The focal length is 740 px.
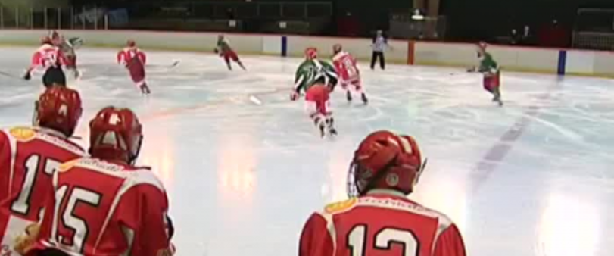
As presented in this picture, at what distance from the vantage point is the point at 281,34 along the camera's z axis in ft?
76.6

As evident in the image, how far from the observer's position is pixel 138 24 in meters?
27.7

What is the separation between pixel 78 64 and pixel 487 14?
1224cm

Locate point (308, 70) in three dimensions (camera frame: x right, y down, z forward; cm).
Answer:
(1, -65, 830)

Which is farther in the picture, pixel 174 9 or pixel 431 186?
pixel 174 9

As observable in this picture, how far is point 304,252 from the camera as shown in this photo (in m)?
1.71

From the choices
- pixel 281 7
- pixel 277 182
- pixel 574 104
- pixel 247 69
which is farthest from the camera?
pixel 281 7

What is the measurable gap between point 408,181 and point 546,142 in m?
6.85

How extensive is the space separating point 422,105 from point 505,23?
41.0ft

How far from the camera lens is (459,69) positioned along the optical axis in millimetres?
17739

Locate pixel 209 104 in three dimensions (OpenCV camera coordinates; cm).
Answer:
(-136, -32, 1029)

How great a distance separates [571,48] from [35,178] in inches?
807

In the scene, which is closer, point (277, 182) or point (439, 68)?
point (277, 182)

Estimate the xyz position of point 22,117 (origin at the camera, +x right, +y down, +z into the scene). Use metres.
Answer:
(-3.39, -0.12, 8.67)

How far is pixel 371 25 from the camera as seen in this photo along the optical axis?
24.2 m

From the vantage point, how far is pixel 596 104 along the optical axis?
38.1 ft

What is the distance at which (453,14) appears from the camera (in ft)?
75.2

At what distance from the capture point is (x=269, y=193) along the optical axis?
213 inches

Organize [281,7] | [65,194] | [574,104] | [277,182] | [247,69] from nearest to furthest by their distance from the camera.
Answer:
[65,194] → [277,182] → [574,104] → [247,69] → [281,7]

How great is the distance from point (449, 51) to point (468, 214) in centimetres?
1373

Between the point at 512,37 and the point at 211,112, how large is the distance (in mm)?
14330

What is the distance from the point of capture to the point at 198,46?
72.8 ft

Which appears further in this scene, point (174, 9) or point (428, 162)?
point (174, 9)
